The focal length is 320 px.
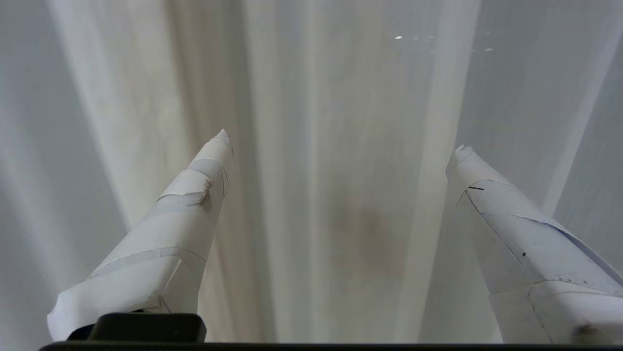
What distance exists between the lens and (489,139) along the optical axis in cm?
40.6

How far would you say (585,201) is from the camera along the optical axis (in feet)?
1.429
